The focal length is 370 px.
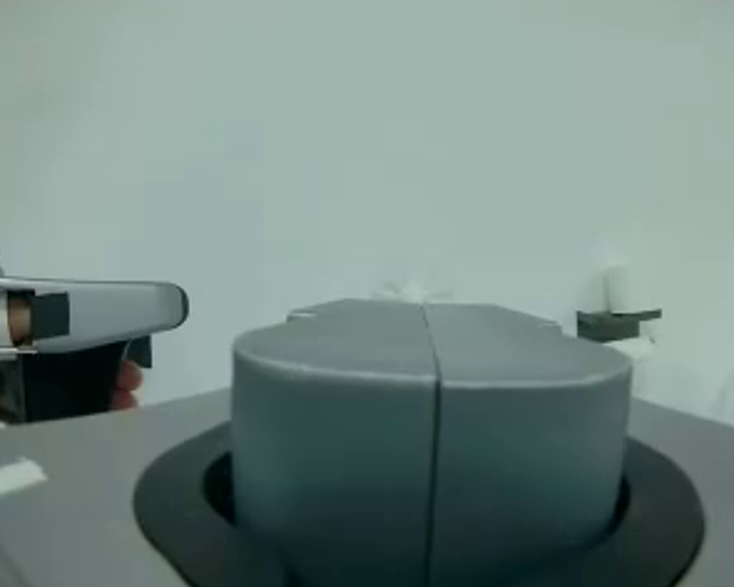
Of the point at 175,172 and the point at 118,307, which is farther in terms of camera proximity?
the point at 175,172

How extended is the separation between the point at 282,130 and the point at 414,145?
0.29m

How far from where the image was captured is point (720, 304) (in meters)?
0.74

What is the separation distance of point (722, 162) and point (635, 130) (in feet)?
1.00

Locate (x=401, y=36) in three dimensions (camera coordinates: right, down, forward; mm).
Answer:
(68, -589, 728)

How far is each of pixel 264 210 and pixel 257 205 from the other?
0.02 m

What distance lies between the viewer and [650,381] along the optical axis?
0.77 m

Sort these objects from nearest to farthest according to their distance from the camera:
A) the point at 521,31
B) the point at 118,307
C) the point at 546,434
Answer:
the point at 546,434 < the point at 118,307 < the point at 521,31

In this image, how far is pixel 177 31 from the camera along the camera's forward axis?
0.76m

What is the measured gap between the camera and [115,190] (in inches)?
31.98

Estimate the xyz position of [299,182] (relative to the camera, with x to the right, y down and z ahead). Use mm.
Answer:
(-148, -231, 780)

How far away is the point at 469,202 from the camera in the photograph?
75.9 cm

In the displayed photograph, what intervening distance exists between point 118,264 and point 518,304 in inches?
35.81

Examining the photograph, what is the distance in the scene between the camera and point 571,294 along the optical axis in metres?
0.77

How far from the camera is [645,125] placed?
708 mm

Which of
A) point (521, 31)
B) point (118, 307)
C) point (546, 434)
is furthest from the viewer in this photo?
point (521, 31)

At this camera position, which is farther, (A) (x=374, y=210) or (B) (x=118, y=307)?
(A) (x=374, y=210)

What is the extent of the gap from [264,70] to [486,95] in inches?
20.52

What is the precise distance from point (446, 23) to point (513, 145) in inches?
13.56

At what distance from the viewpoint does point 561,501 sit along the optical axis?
0.07 meters

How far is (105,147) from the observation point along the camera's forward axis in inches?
31.69

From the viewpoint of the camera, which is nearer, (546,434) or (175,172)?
(546,434)

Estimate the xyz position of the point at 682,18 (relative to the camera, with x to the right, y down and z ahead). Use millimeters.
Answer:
(918, -750, 657)
